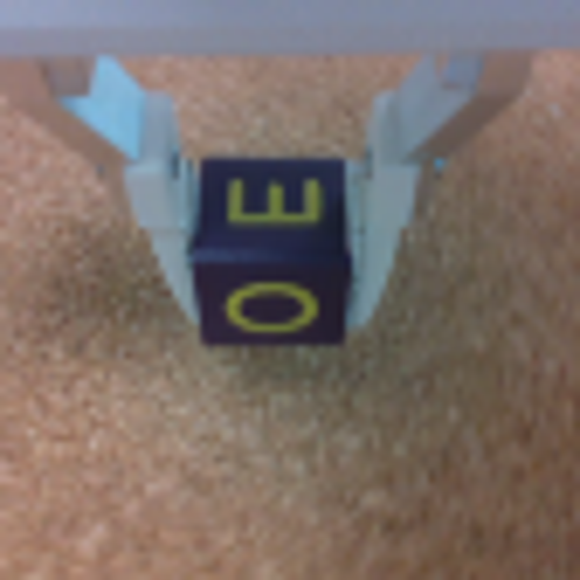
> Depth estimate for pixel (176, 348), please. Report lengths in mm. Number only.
232
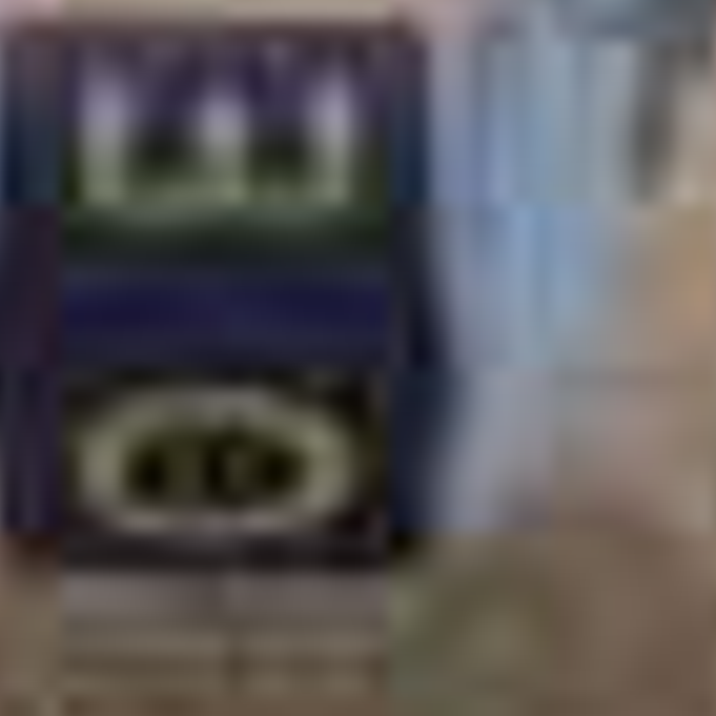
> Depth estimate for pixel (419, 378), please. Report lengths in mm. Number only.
173
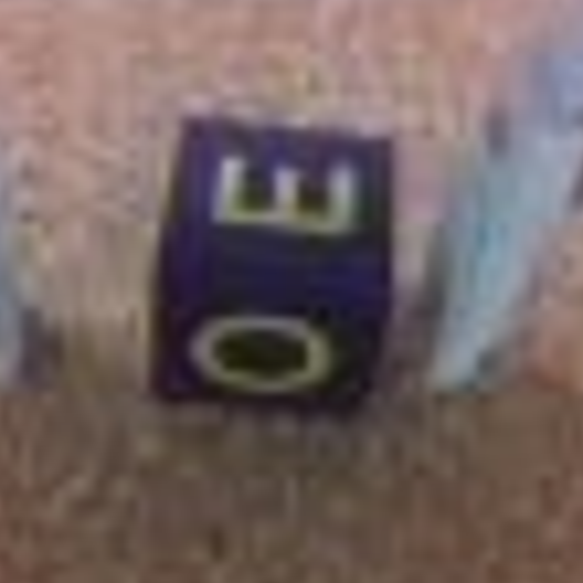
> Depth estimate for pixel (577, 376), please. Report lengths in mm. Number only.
199
